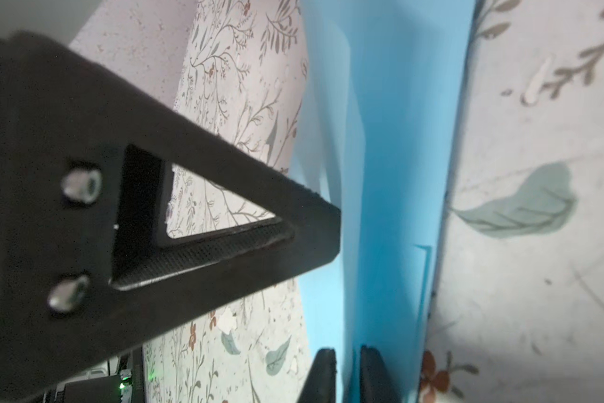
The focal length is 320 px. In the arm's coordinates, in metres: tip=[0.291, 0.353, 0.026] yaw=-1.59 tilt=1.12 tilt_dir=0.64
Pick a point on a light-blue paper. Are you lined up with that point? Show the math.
Light-blue paper: at (381, 189)
Going straight down, the gripper lands at: (349, 366)
Offset right in the picture ≈ 0.013 m
Offset up in the picture ≈ 0.050 m
Picture right, in the arm's axes = (cos(yaw), sin(yaw)) = (cos(-1.59), sin(-1.59)) = (-0.019, -1.000)
Picture up, in the arm's axes = (-sin(yaw), cos(yaw)) = (1.000, -0.019)
Move = offset right × picture right + offset up × picture up = 0.013 × (-0.019, -1.000) + 0.050 × (1.000, -0.019) = (0.050, -0.014) m
Goal = tip + move = (0.291, 0.353) + (0.050, -0.014) = (0.341, 0.339) m
Distance to move = √(0.050² + (-0.014)²) = 0.052 m
Lined up (within 0.02 m)? 0.052 ≥ 0.02, so no
